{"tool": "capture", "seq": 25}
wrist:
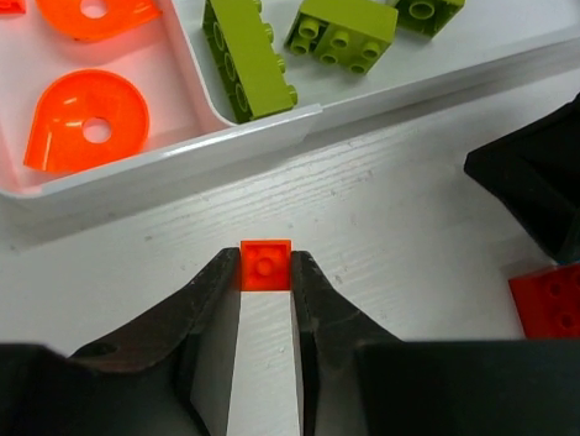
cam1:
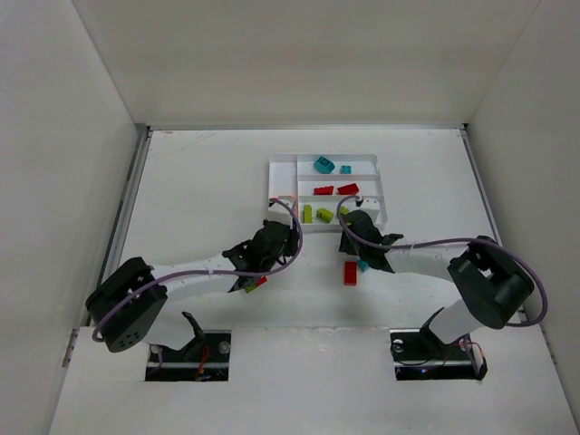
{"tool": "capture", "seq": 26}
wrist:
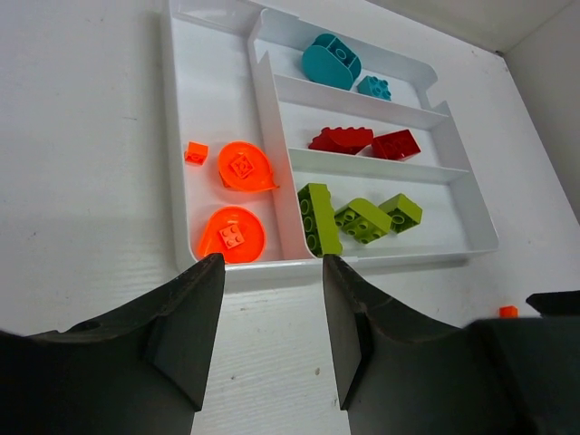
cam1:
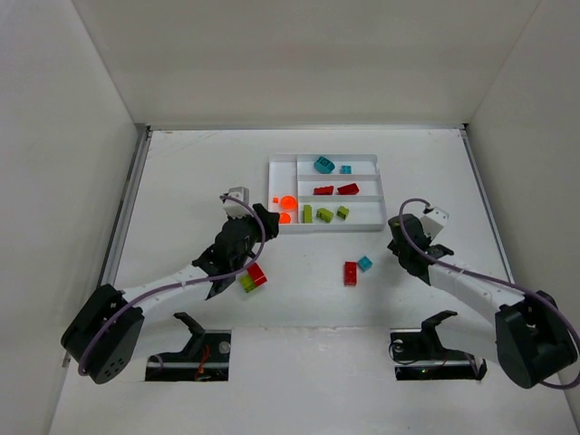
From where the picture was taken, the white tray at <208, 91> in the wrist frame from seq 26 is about 32.6 cm away.
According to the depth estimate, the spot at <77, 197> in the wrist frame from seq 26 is 24.3 cm from the camera.
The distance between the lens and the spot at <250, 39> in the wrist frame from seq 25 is 21.0 cm.
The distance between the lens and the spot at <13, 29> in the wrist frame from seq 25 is 22.2 cm.
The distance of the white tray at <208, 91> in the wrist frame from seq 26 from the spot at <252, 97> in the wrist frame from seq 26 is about 4.4 cm.
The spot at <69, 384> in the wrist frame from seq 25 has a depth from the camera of 4.0 cm.
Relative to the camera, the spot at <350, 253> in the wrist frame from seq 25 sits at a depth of 24.1 cm.
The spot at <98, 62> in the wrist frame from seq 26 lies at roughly 28.7 cm from the camera.
